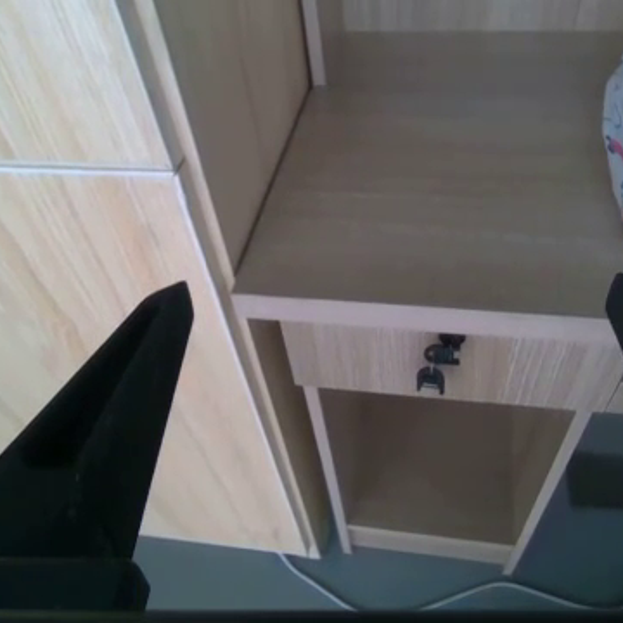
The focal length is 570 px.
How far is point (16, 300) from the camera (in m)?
0.47
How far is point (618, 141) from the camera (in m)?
0.47
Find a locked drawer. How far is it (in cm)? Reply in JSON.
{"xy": [511, 371], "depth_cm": 48.3}
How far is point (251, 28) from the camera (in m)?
0.44
